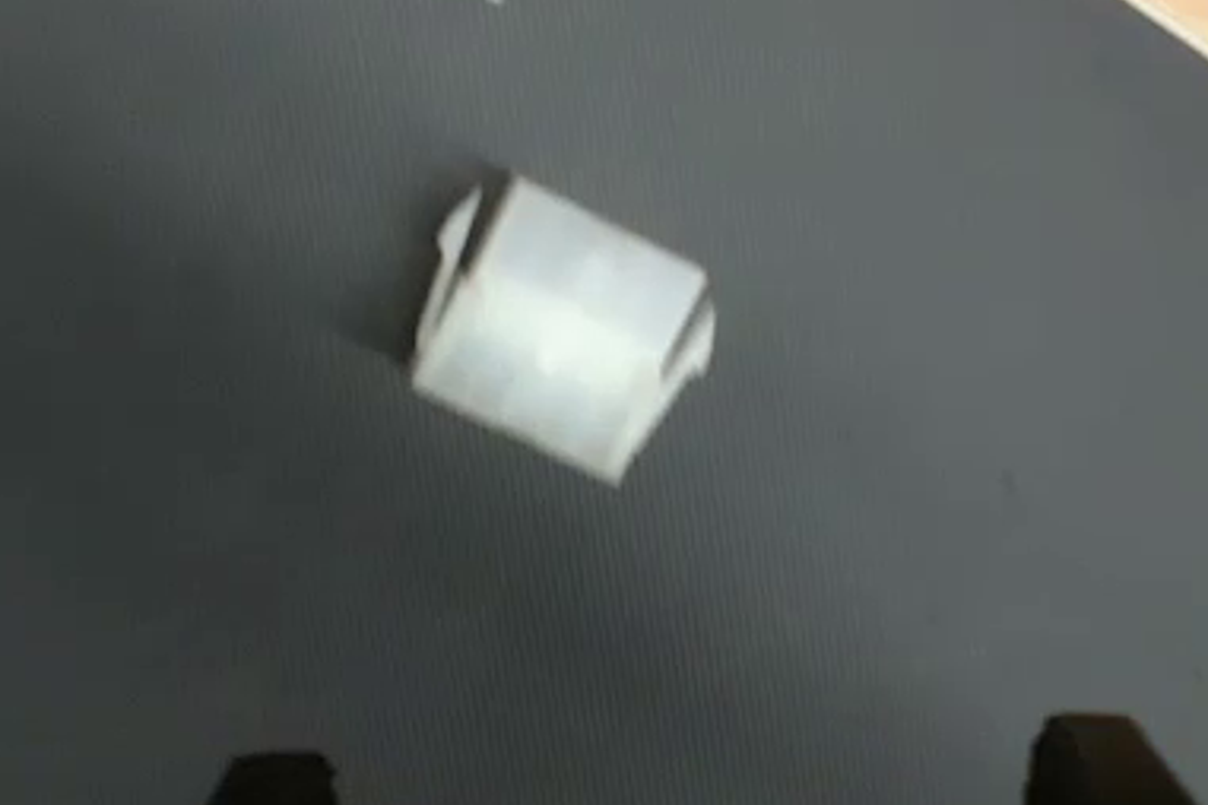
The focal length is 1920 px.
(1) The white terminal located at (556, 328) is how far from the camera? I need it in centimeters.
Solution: 21.2
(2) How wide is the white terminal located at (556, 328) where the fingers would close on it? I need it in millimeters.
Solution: 30
